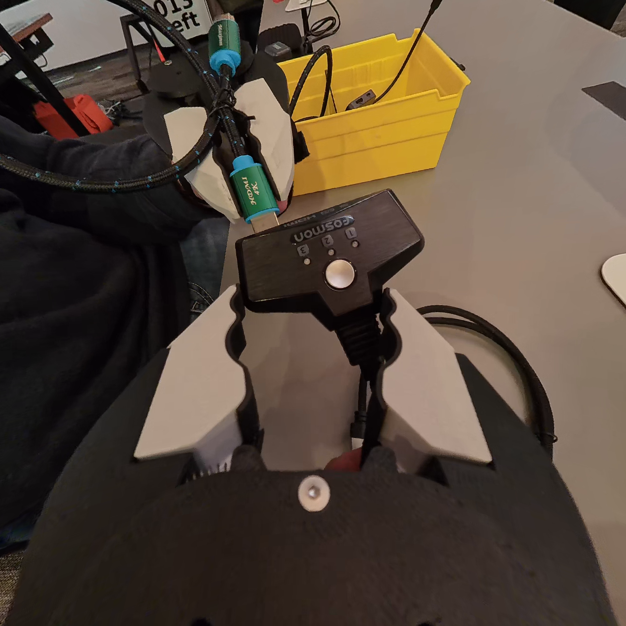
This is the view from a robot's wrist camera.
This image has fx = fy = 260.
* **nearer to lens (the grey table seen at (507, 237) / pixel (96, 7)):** The grey table seen at (507, 237).
